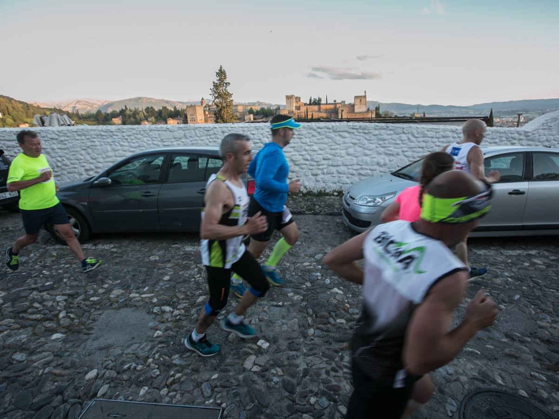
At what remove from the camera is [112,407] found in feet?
7.84

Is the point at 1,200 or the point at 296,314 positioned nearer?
the point at 296,314

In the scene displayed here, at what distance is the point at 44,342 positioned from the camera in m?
3.16

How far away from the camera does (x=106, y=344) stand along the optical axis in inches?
122

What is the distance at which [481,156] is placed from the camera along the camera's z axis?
3.55 metres

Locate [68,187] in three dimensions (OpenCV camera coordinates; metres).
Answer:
(-3.60, -0.37, 5.49)

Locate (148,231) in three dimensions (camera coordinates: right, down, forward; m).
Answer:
(-2.21, 0.37, 5.42)

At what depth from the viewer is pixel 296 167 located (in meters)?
8.79

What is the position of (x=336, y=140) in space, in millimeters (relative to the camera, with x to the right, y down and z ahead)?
(1522, -1842, 8501)

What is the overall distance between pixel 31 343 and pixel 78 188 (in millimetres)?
2985

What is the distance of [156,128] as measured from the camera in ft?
29.4

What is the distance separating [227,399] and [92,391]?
1.10 m

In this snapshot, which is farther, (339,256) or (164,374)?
(164,374)

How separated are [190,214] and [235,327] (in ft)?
8.59

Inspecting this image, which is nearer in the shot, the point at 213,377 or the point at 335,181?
the point at 213,377

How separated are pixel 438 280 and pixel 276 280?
306cm

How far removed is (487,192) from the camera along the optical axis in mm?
1157

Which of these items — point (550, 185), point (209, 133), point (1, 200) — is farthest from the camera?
point (209, 133)

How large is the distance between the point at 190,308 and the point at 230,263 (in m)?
1.37

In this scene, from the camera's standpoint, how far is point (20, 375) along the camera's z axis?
276 cm

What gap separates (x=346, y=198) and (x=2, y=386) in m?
4.91

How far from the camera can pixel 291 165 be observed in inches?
347

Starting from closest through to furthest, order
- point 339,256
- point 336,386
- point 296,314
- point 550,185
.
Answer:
1. point 339,256
2. point 336,386
3. point 296,314
4. point 550,185
